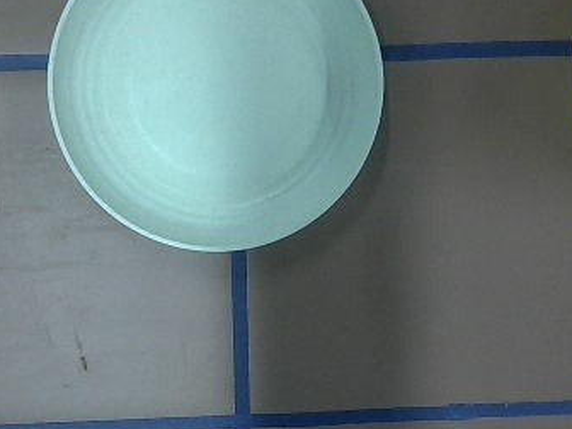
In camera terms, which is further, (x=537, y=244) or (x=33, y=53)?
(x=537, y=244)

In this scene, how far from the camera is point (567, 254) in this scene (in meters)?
0.53

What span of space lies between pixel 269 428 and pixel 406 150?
0.20 meters

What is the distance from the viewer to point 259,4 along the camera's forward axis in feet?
1.57

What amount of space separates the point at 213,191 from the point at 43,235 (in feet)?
0.37

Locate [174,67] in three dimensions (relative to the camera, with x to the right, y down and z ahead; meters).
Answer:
(-0.069, -0.091, 0.483)

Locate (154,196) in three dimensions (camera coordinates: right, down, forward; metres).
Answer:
(-0.083, -0.011, 0.490)

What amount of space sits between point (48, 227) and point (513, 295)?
306mm

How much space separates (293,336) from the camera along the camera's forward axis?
522mm

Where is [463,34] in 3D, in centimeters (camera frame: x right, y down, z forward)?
(11.1, -11.3, 49.7)

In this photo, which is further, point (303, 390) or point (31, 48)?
point (303, 390)

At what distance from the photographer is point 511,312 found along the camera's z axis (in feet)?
1.74

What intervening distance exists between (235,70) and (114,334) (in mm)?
188

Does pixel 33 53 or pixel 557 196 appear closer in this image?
pixel 33 53

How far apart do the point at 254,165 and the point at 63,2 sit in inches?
6.10

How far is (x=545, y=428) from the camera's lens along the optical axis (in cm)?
54.7

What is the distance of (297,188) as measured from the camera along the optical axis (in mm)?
496

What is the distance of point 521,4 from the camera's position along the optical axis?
497mm

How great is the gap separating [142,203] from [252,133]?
0.269ft

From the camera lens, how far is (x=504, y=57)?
502 millimetres

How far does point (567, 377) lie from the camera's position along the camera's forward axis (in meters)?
0.54
